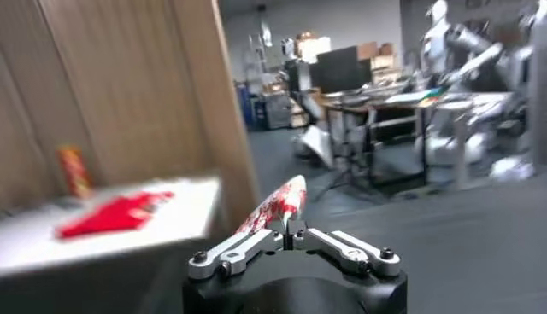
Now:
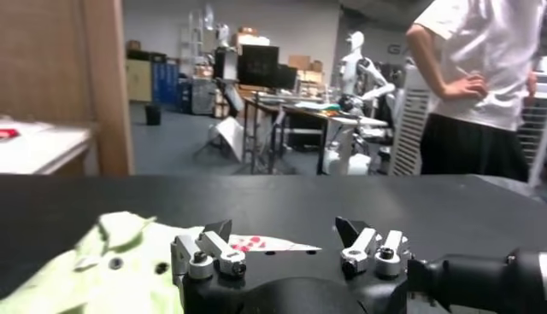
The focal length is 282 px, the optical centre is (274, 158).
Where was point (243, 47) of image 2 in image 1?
[317, 56]
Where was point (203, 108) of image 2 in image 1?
[280, 122]
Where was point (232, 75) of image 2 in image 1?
[307, 85]
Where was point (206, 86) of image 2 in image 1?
[278, 100]
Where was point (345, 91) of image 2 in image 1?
[435, 70]
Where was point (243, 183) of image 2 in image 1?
[404, 213]
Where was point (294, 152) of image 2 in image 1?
[384, 147]
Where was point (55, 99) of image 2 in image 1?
[179, 152]
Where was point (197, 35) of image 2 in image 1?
[259, 54]
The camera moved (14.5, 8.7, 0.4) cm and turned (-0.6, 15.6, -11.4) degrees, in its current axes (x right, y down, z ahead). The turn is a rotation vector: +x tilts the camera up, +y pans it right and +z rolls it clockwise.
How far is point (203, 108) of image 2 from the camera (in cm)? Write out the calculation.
Match in image 1: (280, 122)
Lens distortion: small
With the camera's turn undone = (280, 122) rotated by (0.6, -15.6, 11.4) degrees = (210, 112)
Disparity in x = 210 − 203 = 7 px, too small to triangulate
Estimated depth ≈ 629.5 cm
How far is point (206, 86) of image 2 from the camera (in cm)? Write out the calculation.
Match in image 1: (278, 100)
Lens distortion: small
With the camera's turn undone = (278, 100) rotated by (0.6, -15.6, 11.4) degrees = (212, 89)
Disparity in x = 212 − 206 = 6 px, too small to triangulate
Estimated depth ≈ 615.7 cm
